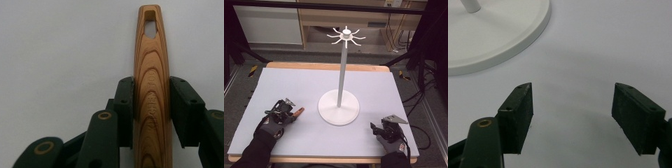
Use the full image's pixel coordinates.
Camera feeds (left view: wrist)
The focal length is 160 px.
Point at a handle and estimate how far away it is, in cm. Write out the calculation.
Pixel: (152, 84)
Opposite edges: (135, 87), (169, 87)
Apparent size = 169 - 135 = 34 px
Real size ~ 1.8 cm
Distance = focal length * real size / apparent size = 160 * 1.8 / 34 = 8.5 cm
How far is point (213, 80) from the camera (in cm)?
10.8
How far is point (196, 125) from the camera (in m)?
0.071
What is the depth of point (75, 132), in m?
0.105
